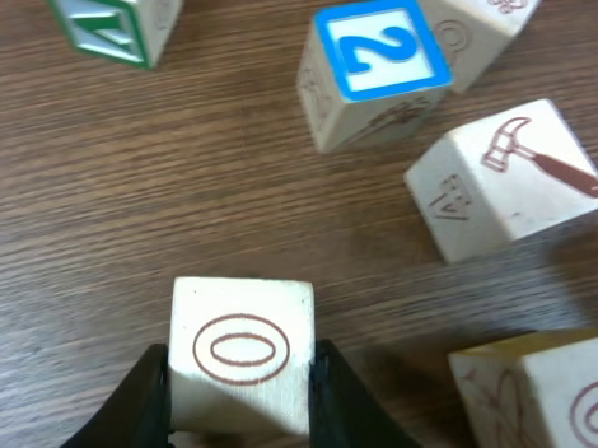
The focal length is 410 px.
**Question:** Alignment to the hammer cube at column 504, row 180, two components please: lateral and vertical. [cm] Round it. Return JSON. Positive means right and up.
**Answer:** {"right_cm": 6, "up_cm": 4}

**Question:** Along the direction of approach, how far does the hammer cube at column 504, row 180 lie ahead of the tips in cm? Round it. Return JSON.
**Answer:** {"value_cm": 2}

